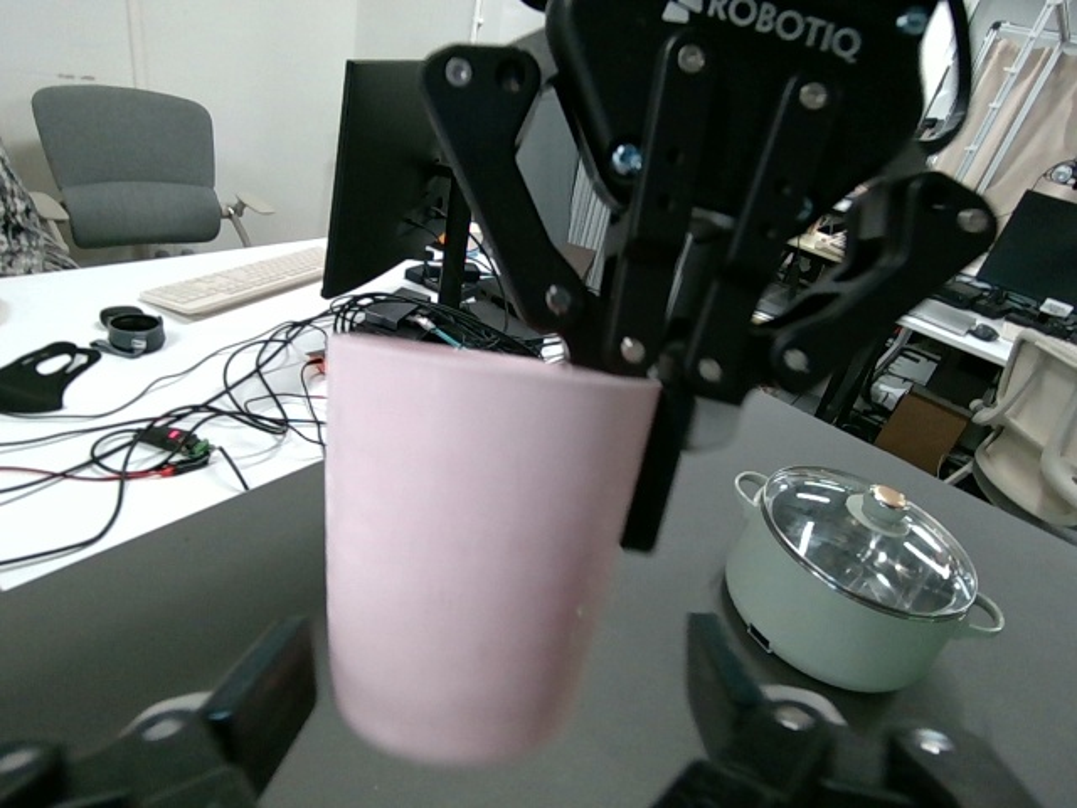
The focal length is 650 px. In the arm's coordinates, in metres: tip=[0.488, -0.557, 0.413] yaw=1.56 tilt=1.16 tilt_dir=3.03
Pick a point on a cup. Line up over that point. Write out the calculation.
Cup: pixel (472, 546)
Spot straight below the gripper: below the image
Gap right in the image ≈ -0.015 m
Gap up in the image ≈ -0.024 m, ignoring height (the point only appears above the landing spot because of the viewpoint)
Image right, in the arm's axes = (cos(yaw), sin(yaw)) = (cos(1.56), sin(1.56)) = (0.011, 1.000)
Image up, in the arm's axes = (-sin(yaw), cos(yaw)) = (-1.000, 0.011)
Move = gap right × image right + gap up × image up = -0.015 × (0.011, 1.000) + (-0.024) × (-1.000, 0.011) = (0.024, -0.015) m
Target = tip + move = (0.488, -0.557) + (0.024, -0.015) = (0.512, -0.572) m
Distance to move = √(0.024² + (-0.015)²) = 0.028 m
Lined up before moving (within 0.02 m)? 0.028 ≥ 0.02, so no
